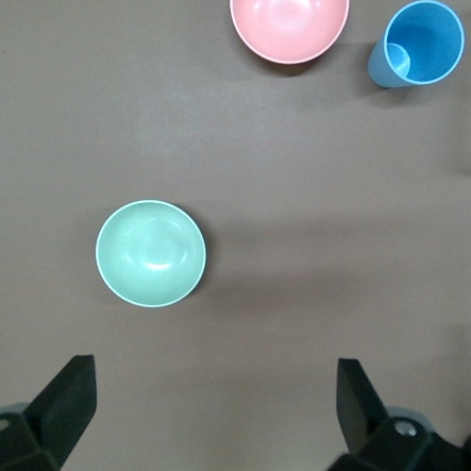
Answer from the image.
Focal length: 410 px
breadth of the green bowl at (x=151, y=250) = 136 millimeters.
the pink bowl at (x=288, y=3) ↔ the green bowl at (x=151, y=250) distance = 358 millimeters.
